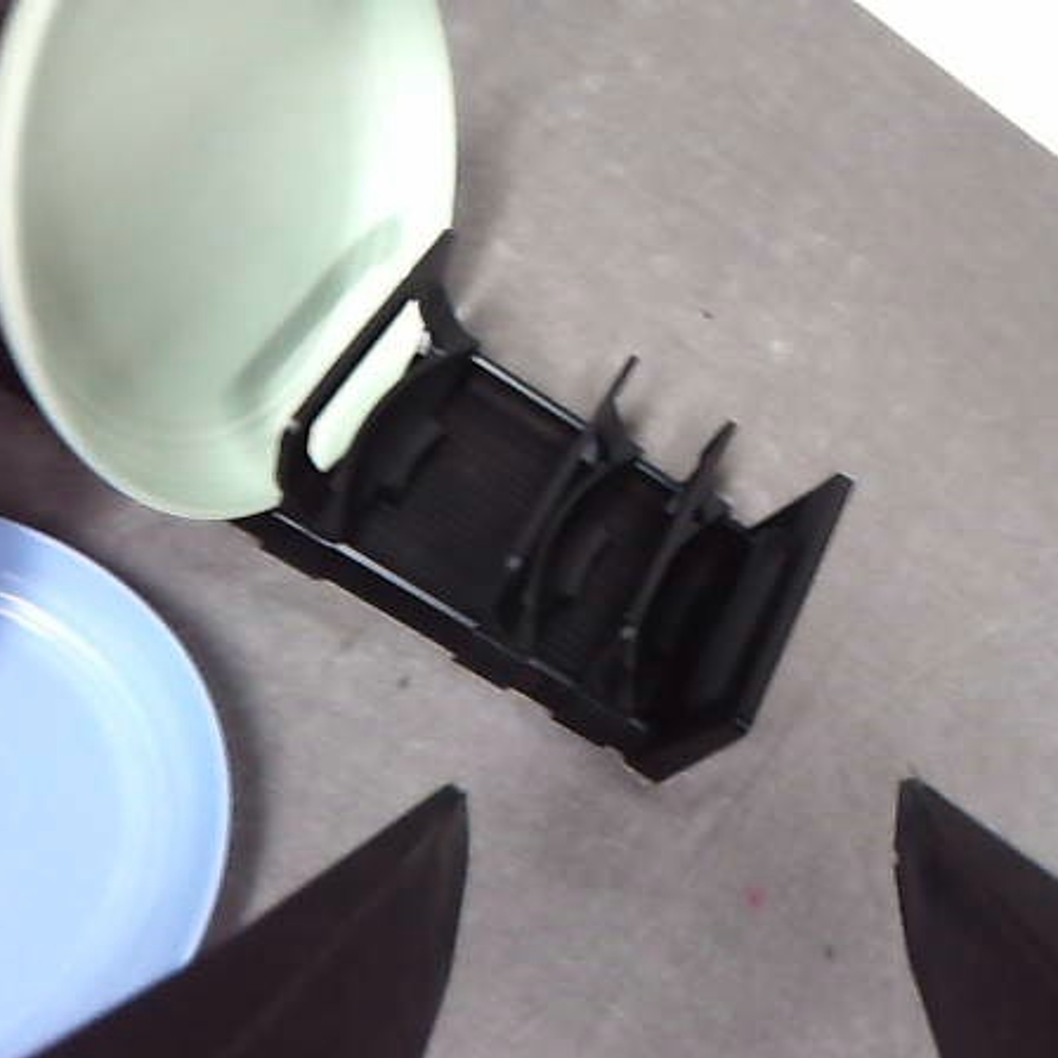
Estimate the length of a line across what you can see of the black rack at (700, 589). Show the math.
True size ≈ 17.4 cm
Opposite edges: (326, 371), (782, 644)
Apparent size = √((782 − 326)² + (644 − 371)²) = 531 px
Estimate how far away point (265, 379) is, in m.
0.38
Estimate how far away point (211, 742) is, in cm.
34.1
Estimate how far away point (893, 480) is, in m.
0.53
